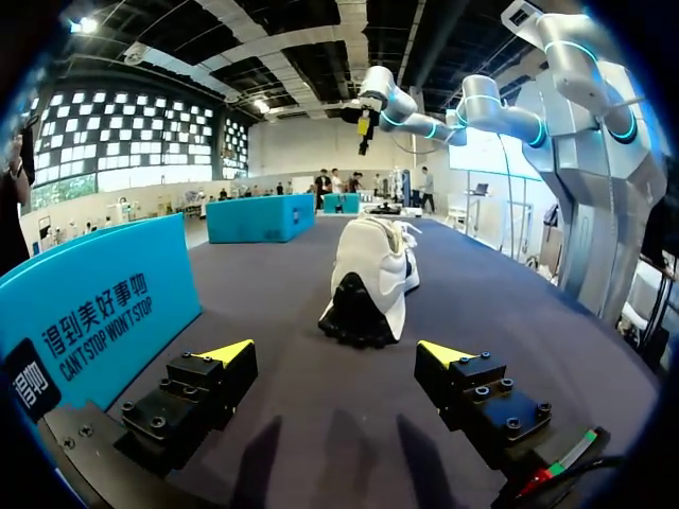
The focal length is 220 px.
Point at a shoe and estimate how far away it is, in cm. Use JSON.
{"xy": [364, 315], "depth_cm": 20.4}
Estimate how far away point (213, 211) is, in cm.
65.4
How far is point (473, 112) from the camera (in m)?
0.46
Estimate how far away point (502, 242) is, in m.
2.73
